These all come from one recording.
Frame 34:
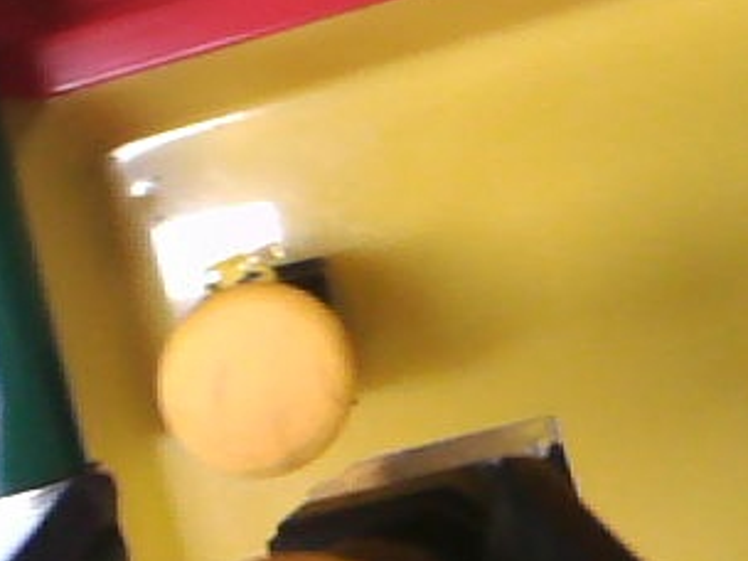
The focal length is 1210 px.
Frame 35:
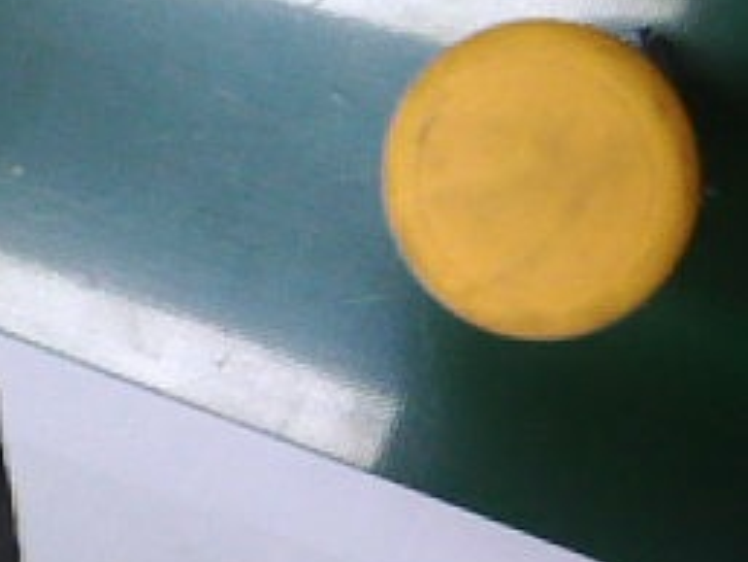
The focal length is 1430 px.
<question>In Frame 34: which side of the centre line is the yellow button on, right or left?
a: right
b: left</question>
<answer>b</answer>
